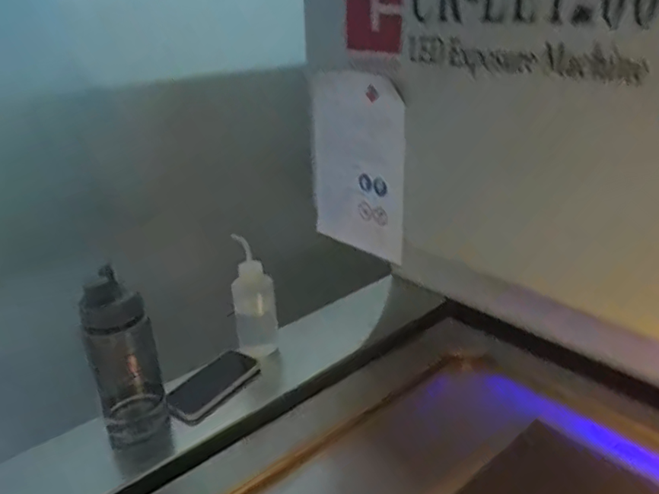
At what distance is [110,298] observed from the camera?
2.481ft

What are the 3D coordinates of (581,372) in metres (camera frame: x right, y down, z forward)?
(0.478, 0.239, 1.043)

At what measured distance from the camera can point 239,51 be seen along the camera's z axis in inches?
33.96

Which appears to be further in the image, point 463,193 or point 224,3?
point 463,193

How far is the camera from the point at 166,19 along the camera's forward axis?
61.9cm

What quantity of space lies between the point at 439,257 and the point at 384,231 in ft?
0.33

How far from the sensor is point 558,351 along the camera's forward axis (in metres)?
1.05

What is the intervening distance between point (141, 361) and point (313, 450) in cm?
28.9

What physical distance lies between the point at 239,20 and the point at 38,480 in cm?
75.0

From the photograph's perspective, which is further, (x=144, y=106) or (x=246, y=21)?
(x=144, y=106)

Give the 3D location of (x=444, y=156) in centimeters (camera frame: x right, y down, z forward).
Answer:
(16.3, -13.0, 78.4)

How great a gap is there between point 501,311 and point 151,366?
586 millimetres

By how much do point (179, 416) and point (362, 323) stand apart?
0.41 meters

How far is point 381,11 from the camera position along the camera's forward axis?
81.3cm

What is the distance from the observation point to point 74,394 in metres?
0.82

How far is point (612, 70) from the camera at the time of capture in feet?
1.89

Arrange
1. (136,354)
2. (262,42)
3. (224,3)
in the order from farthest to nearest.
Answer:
(262,42), (136,354), (224,3)

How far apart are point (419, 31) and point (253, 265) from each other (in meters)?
0.47

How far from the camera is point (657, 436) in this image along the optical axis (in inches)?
36.63

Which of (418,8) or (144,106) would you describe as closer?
(418,8)

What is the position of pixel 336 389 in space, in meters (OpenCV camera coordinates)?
(0.012, 0.244, 0.940)

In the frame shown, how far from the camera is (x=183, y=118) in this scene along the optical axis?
0.99 m

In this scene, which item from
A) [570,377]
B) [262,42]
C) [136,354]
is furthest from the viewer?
[570,377]
